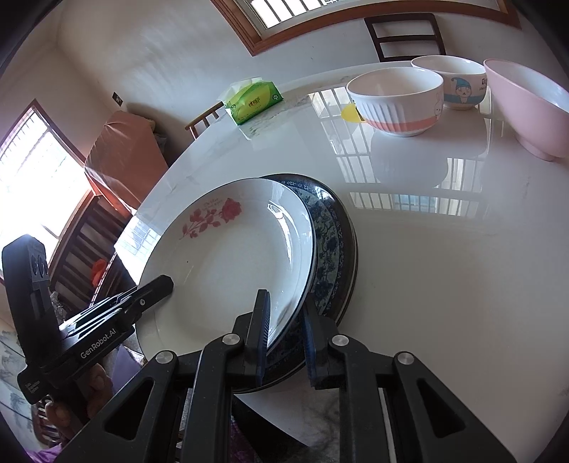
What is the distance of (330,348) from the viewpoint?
0.07m

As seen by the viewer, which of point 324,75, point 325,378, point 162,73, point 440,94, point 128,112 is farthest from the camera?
point 128,112

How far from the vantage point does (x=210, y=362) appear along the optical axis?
0.06 metres

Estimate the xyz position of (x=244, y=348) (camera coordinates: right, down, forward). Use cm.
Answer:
(-1.5, 4.1, 7.7)

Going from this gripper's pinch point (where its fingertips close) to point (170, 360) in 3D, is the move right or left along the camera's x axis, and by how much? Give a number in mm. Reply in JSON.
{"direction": "left", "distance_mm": 42}

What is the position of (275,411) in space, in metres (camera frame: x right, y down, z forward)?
(-0.005, 0.112, 0.113)

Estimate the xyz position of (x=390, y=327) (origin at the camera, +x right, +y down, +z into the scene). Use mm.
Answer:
(64, 52, 113)

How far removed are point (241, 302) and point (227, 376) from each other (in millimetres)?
92

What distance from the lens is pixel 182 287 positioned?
0.586ft

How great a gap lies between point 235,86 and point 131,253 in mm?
460

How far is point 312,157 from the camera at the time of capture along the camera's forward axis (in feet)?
0.81

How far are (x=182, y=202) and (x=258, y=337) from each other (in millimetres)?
347

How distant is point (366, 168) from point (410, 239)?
0.09m

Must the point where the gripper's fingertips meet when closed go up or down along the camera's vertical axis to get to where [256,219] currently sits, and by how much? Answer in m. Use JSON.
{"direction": "up", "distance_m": 0.054}

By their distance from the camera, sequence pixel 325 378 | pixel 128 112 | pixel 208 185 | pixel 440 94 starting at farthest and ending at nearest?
1. pixel 128 112
2. pixel 208 185
3. pixel 440 94
4. pixel 325 378

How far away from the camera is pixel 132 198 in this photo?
178.4 cm

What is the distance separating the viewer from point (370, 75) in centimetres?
18.8

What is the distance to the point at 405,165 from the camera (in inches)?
6.87

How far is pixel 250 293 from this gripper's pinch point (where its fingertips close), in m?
0.03

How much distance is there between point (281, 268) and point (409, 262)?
0.286ft

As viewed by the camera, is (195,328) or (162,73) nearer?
(195,328)

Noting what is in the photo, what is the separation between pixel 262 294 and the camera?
11.0 centimetres

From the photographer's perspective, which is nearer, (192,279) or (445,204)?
(445,204)

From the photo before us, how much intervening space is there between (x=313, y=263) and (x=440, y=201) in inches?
4.70

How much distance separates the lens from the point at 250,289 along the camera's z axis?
15.4 cm

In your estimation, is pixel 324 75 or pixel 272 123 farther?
pixel 324 75

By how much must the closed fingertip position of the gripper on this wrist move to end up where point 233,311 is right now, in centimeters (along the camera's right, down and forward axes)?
(-3.8, 1.5, 2.3)
